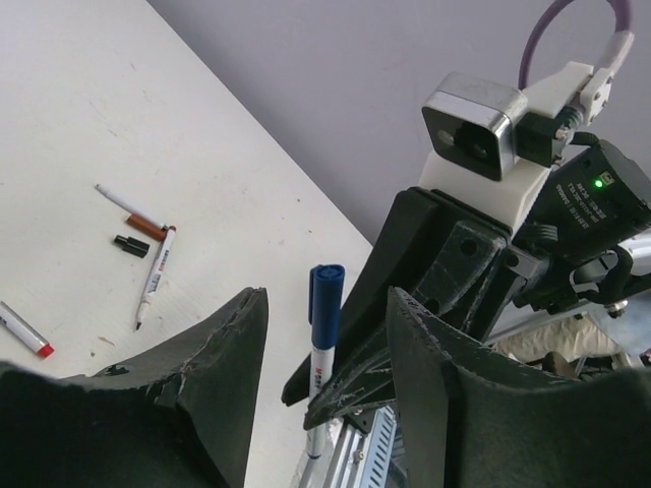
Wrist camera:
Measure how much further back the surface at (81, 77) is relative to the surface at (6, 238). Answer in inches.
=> 6.0
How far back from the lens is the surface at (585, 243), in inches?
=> 9.1
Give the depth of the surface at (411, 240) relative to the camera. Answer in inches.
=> 7.9
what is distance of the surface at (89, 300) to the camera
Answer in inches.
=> 14.3
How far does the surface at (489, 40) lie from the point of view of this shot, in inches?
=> 23.9
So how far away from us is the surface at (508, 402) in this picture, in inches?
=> 1.9
